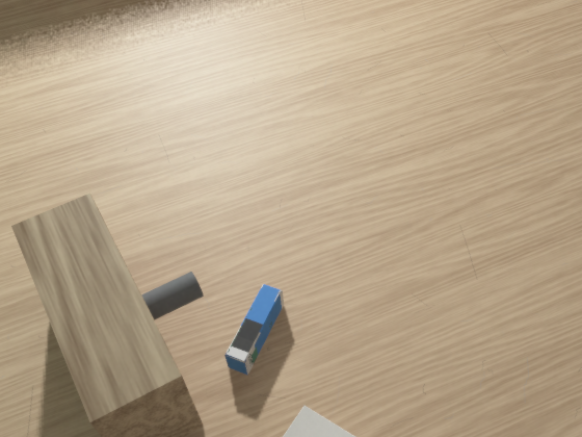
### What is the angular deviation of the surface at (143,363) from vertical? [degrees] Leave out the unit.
90

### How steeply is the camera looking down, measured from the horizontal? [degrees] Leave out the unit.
53

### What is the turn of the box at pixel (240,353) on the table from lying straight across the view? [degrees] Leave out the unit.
66

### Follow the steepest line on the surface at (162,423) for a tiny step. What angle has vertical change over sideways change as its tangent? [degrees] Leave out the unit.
90

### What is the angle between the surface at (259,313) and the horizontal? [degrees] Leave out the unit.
0

